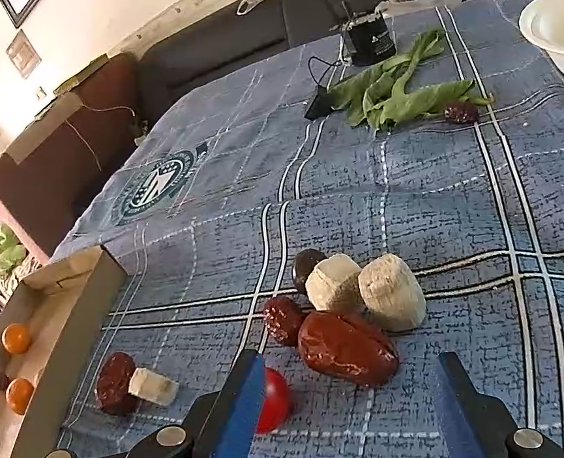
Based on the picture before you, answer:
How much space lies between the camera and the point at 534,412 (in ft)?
0.398

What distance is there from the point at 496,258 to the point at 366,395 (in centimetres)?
9.3

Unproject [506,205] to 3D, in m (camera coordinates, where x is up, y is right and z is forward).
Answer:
(0.015, 0.127, 0.202)

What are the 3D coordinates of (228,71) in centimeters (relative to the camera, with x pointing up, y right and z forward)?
(61.8, -22.5, 148.6)

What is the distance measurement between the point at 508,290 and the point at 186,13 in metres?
1.877

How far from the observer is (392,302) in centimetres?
17.2

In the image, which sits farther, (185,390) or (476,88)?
(476,88)

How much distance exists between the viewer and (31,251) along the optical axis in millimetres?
1535

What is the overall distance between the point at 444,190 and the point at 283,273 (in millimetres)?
116

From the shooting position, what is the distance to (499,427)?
7.3 centimetres

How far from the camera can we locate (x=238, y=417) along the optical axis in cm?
8.9

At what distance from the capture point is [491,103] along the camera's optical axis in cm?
27.7

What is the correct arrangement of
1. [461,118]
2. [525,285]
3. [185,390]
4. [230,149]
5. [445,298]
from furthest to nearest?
[230,149] → [461,118] → [185,390] → [445,298] → [525,285]

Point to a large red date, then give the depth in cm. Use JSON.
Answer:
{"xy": [346, 347], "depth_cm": 16.7}

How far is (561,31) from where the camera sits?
257 mm

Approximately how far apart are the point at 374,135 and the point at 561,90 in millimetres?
161

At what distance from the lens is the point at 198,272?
308mm

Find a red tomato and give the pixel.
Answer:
[274,399]
